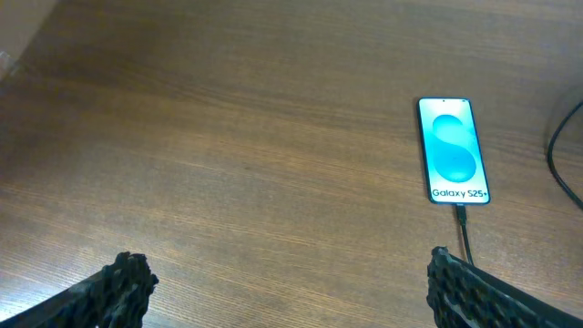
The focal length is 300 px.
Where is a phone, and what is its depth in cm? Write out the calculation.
Position in the image: (452, 153)
Edge pixels: (423, 155), (479, 147)
Size in pixels = √((479 − 423)² + (155 − 147)²) = 57 px
Actual size ≈ 7.9 cm
Depth = focal length × actual size ÷ size in pixels = 300 × 7.9 ÷ 57 = 41.6 cm
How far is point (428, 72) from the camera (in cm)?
45.6
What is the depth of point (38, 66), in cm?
47.9
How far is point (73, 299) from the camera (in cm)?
6.3
